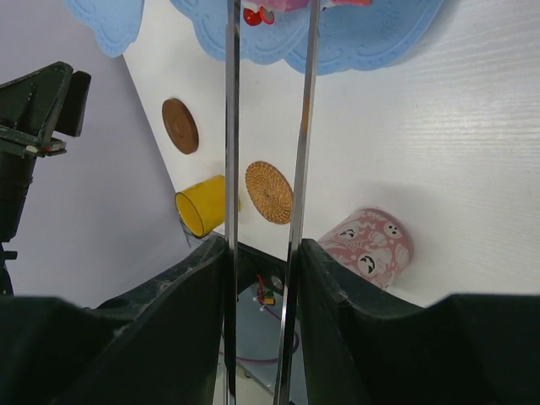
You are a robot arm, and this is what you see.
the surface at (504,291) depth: 30.7 cm
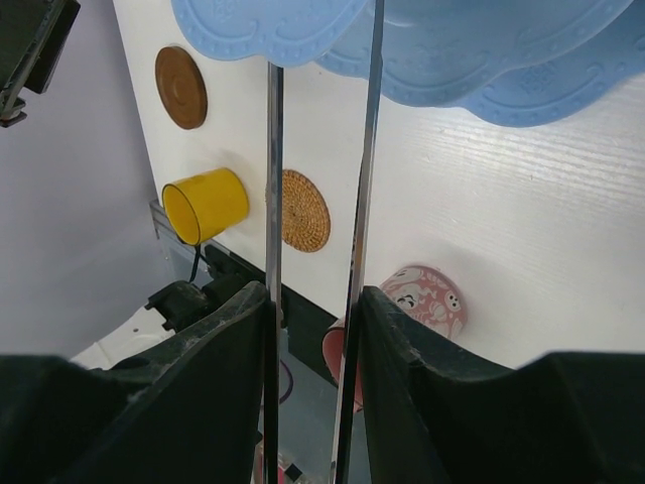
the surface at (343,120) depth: 38.3 cm
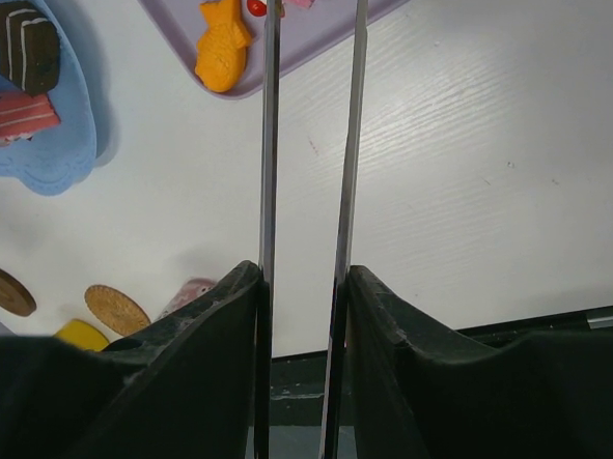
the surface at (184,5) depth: 26.6 cm
